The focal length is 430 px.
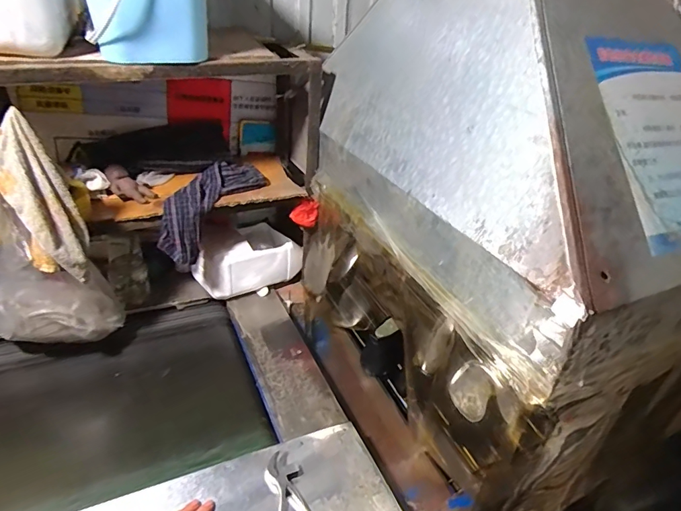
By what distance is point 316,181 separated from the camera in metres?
1.015

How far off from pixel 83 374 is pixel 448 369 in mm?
725

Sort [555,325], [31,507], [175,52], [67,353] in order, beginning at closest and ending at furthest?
[555,325] → [31,507] → [175,52] → [67,353]

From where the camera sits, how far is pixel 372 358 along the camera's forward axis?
3.368 feet

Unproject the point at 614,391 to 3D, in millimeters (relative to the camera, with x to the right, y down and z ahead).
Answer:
(371, 184, 579)

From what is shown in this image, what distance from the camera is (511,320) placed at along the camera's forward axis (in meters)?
0.559

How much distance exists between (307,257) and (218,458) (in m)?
0.544

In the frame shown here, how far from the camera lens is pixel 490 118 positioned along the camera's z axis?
23.34 inches

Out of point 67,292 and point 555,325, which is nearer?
point 555,325

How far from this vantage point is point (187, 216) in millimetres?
920

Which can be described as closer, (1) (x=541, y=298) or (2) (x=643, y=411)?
(1) (x=541, y=298)

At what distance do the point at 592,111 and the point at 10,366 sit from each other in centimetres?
112.9

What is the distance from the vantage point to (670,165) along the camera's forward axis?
1.836ft

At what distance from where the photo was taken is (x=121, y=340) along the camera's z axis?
3.233 ft

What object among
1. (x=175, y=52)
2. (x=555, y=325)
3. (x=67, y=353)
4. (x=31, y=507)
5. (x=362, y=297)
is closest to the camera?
(x=555, y=325)

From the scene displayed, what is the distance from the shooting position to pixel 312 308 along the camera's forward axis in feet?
3.897

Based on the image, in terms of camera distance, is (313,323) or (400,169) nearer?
(400,169)

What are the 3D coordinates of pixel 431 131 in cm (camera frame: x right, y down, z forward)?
(14.5, -19.8, 68.9)

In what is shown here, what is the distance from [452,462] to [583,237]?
0.559 metres

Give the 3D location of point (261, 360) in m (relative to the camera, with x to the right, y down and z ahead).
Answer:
(-0.169, 0.225, 0.931)

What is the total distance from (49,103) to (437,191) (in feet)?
2.807

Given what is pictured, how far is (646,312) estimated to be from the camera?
1.685ft

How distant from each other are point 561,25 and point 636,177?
0.219 meters
